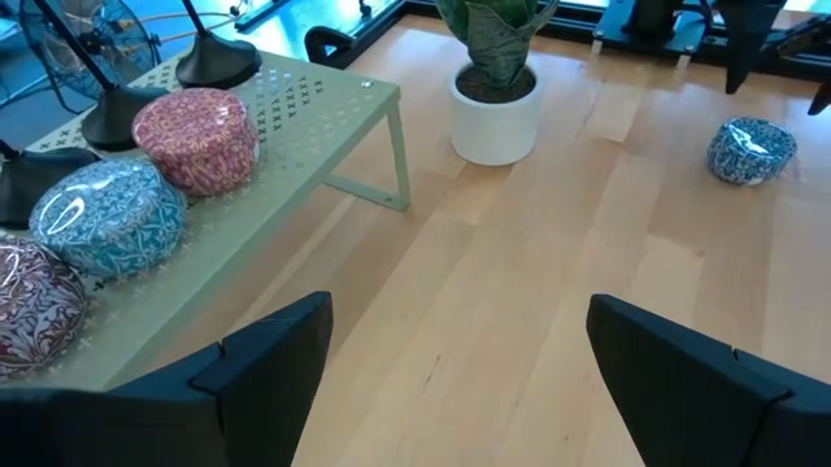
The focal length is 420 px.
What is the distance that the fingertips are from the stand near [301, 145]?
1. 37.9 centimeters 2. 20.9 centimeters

2. 20.9 centimeters

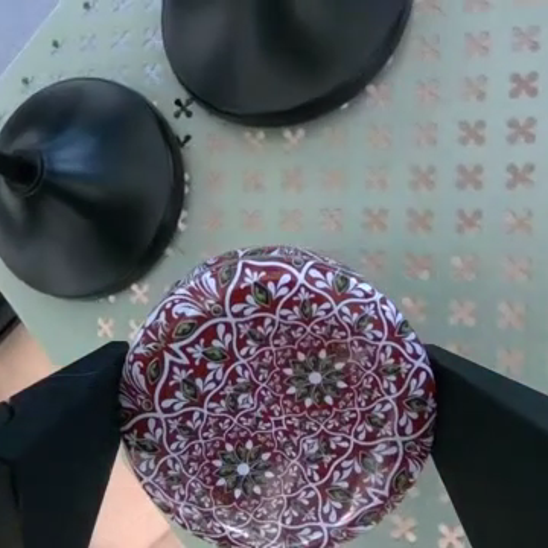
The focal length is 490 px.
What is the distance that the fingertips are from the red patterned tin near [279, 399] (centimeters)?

1.8 centimeters

